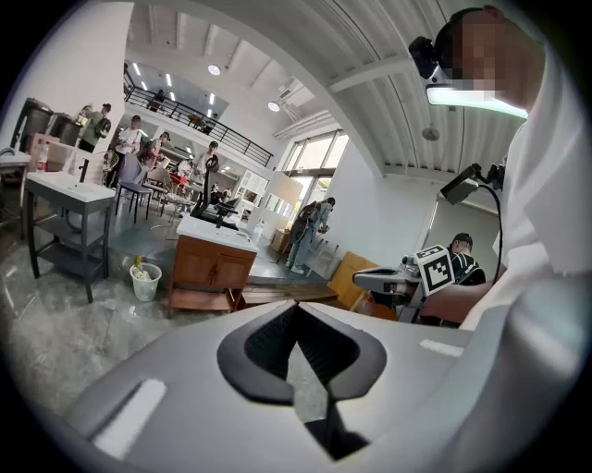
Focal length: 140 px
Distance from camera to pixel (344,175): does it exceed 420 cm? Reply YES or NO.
NO
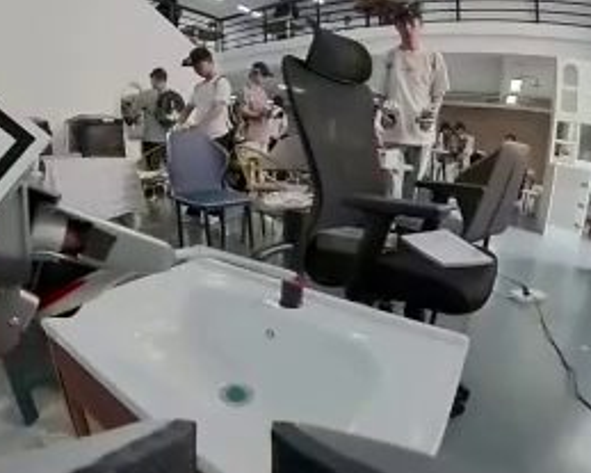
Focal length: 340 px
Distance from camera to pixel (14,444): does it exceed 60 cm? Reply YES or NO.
YES
